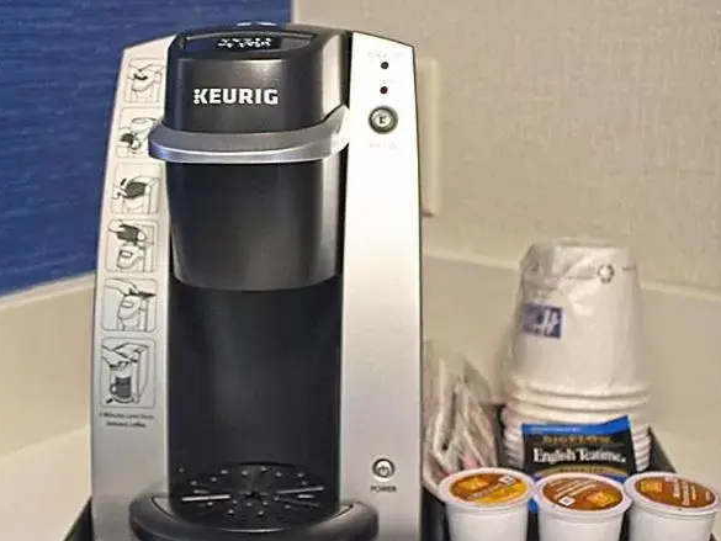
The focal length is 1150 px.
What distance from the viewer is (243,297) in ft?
2.38

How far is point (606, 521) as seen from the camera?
2.32 feet

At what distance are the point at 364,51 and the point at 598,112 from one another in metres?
0.35

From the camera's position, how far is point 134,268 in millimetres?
708

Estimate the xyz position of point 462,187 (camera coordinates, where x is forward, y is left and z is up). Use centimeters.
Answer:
(109, -10, 8)

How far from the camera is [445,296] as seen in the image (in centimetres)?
109

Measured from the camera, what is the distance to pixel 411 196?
70 centimetres

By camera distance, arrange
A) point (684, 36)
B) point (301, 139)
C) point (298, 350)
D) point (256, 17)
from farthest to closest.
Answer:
point (256, 17)
point (684, 36)
point (298, 350)
point (301, 139)

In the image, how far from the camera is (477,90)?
3.49ft

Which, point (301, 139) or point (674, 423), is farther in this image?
point (674, 423)

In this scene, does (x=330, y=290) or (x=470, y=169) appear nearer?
(x=330, y=290)

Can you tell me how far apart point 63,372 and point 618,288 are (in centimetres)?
47

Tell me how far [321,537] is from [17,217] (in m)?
0.43

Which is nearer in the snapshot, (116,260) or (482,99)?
(116,260)

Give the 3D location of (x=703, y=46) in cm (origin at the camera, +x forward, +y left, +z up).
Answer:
(95, -27, 18)

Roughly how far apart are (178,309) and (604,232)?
449 millimetres

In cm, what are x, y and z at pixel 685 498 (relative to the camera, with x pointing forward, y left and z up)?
(73, -20, -14)

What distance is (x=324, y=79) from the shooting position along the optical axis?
0.67 meters

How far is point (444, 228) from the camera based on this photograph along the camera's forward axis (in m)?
1.11

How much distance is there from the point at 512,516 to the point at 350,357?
138 mm

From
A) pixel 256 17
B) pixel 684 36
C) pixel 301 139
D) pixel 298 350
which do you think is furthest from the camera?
pixel 256 17

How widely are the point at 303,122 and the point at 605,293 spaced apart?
1.12ft

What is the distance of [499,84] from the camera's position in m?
1.05
